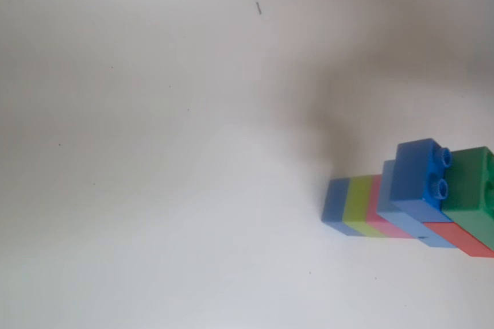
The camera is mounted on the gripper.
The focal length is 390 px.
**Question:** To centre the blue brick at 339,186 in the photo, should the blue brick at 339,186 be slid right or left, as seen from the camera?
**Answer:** left

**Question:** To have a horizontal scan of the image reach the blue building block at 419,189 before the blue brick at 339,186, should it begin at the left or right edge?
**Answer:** right

